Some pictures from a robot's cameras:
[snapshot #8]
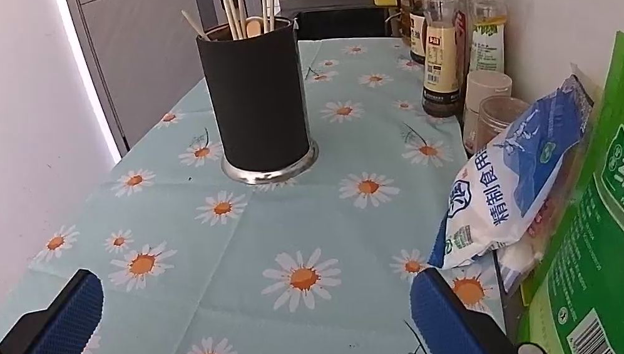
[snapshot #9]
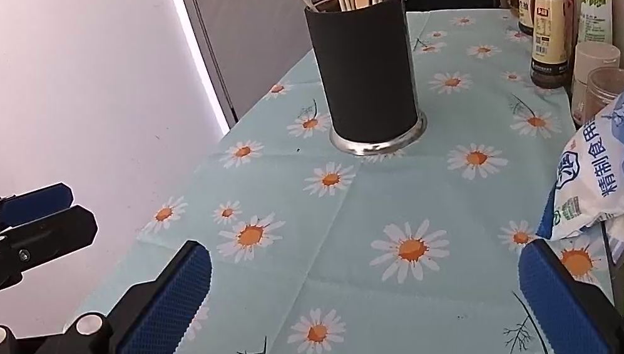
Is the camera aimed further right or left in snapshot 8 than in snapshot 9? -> right
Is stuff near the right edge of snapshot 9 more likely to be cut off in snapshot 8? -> no
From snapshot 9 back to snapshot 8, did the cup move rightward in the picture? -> no
